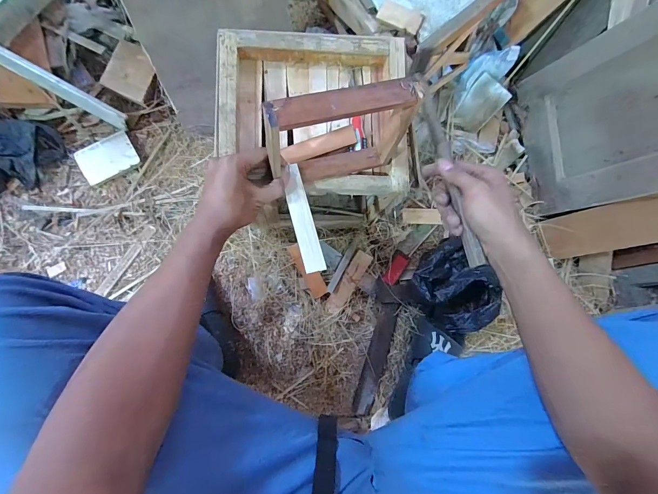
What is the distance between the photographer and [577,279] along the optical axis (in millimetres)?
787

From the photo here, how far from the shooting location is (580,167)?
70.5 centimetres

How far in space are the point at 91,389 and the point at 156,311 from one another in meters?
0.075

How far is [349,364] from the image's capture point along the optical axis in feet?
2.402

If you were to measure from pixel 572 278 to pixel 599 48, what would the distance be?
1.657 feet

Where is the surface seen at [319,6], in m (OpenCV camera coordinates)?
(-0.024, -0.616, 0.832)

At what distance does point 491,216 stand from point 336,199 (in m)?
0.411

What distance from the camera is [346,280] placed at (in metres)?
0.701

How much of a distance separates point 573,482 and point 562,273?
1.894ft

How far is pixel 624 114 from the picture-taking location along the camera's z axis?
63.4 centimetres

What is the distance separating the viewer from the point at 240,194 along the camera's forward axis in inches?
15.48

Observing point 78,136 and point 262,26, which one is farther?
point 78,136

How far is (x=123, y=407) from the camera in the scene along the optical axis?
239 mm

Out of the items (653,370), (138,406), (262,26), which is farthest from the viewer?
(262,26)

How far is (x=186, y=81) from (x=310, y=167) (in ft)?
1.408

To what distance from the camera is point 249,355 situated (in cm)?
70.2

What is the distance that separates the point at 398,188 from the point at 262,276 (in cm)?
37.5

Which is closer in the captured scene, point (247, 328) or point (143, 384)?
point (143, 384)

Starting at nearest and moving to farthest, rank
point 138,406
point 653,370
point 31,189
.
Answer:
point 138,406
point 653,370
point 31,189

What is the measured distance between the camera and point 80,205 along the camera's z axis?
73.9 centimetres

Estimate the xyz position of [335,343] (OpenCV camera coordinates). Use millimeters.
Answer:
(13, 209, 703)

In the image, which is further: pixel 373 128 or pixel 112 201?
pixel 112 201

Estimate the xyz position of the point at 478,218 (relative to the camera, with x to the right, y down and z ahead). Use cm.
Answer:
(16.3, -3.2, 35.5)
